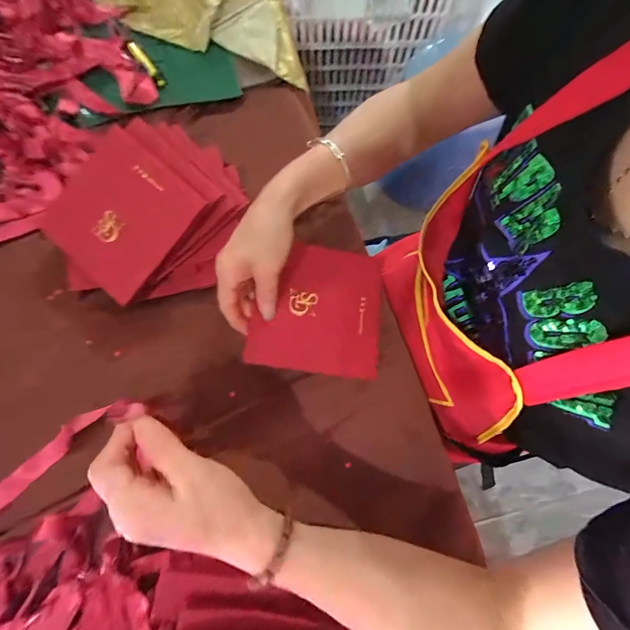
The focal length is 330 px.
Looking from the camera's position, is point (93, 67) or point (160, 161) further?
point (93, 67)

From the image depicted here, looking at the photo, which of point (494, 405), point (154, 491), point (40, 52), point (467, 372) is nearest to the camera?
point (154, 491)

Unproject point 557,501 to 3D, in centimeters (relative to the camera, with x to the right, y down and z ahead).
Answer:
(60.0, 46.1, 80.6)

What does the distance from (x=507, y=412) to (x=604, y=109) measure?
0.198 m

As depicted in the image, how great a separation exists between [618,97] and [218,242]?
1.072ft

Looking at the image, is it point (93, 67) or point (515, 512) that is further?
point (515, 512)

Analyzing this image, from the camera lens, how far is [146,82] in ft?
1.319

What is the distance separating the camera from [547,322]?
0.216 metres

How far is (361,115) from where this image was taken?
31.1 centimetres

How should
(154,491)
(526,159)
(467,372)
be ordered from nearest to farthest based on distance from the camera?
1. (154,491)
2. (526,159)
3. (467,372)

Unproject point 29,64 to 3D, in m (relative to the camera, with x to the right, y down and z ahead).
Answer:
(-0.356, -0.312, 0.406)

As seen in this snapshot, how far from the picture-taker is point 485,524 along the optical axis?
0.788 meters

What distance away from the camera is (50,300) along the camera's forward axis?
0.363 m

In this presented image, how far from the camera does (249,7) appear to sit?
0.439 metres

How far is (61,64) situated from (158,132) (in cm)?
18.1

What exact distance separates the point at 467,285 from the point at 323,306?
0.484 ft

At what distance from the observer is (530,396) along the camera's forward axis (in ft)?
0.712

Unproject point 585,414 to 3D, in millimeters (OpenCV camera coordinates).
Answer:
(157, 58, 189)

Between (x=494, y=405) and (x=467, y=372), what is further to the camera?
(x=467, y=372)

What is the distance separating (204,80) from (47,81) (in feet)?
0.611

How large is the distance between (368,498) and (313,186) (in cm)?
30.9

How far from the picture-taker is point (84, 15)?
456mm

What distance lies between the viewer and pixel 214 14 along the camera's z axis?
430mm
